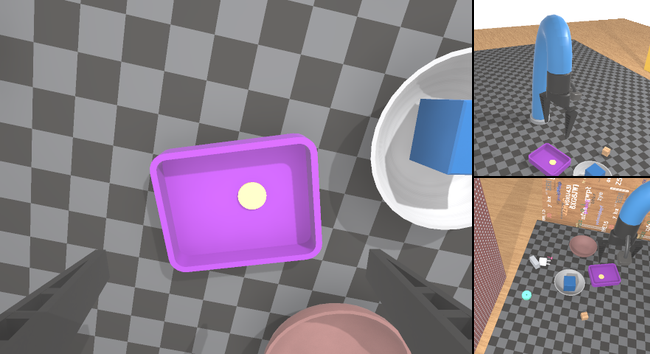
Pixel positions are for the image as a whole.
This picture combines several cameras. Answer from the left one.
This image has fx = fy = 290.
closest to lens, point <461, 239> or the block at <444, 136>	The block at <444, 136>
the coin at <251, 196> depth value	24 centimeters
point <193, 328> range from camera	29 centimeters
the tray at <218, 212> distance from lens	25 centimeters
